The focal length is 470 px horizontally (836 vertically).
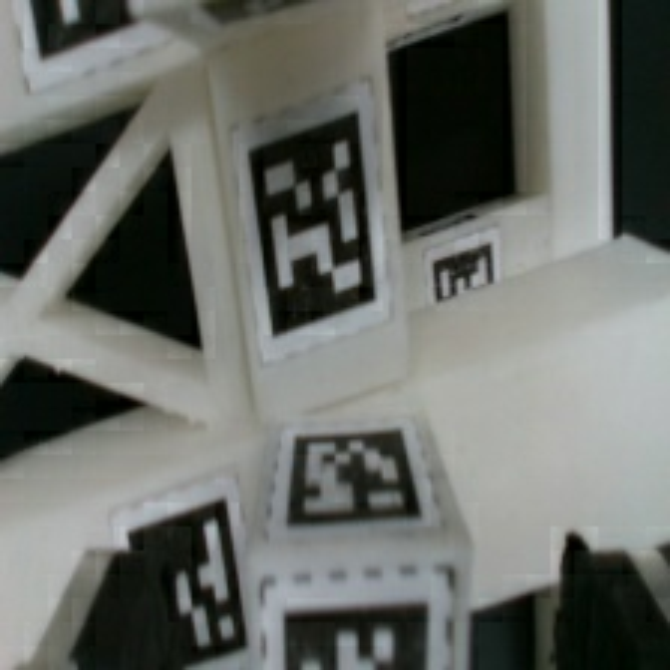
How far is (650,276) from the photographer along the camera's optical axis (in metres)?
0.10

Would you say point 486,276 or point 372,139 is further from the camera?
point 486,276

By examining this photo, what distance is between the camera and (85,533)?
0.10 m

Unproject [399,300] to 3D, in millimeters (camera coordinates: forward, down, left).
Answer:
(91, -3, -12)

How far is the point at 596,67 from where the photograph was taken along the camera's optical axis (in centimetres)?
15.9

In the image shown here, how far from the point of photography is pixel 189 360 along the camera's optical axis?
10.6cm

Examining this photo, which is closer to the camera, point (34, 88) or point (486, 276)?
point (34, 88)

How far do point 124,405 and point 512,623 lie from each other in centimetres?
18.0

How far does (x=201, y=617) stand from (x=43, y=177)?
13.2 centimetres

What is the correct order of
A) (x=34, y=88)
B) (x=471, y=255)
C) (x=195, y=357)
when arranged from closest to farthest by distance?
(x=34, y=88)
(x=195, y=357)
(x=471, y=255)

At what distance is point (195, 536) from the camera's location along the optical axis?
0.316ft

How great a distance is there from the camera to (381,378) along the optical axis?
93 millimetres

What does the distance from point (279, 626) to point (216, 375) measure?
0.04 meters

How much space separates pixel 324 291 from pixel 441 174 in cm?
11.1

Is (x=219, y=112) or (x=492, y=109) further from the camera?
(x=492, y=109)

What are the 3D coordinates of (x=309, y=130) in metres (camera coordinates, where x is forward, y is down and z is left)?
(0.086, -0.020, 0.005)

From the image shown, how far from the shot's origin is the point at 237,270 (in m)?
0.09

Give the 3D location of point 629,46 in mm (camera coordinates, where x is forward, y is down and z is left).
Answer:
(181, -61, -111)

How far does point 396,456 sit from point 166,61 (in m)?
0.06

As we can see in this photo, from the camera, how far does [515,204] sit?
0.544 feet

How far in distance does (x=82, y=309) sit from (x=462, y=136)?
5.48 inches

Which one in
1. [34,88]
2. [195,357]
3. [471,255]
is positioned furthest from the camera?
[471,255]

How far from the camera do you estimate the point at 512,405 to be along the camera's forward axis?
0.310ft
